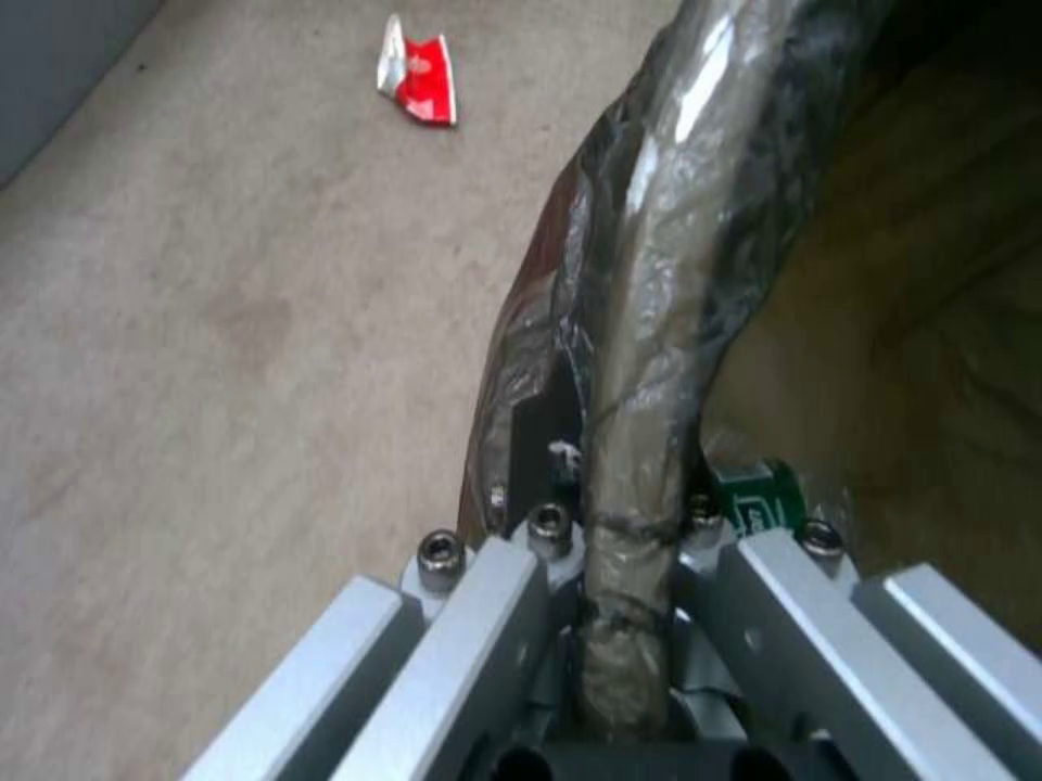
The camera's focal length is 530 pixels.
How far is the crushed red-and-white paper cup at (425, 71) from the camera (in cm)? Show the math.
Physical size ≈ 9.9 cm
Edge pixels: (379, 61), (452, 78)
Apparent size = sqrt((452 - 379)^2 + (78 - 61)^2) = 75 px
Depth = focal length * physical size / apparent size = 530 * 9.9 / 75 = 70.0 cm
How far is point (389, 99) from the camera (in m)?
0.703
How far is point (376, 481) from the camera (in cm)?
44.4
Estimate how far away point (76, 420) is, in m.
0.445
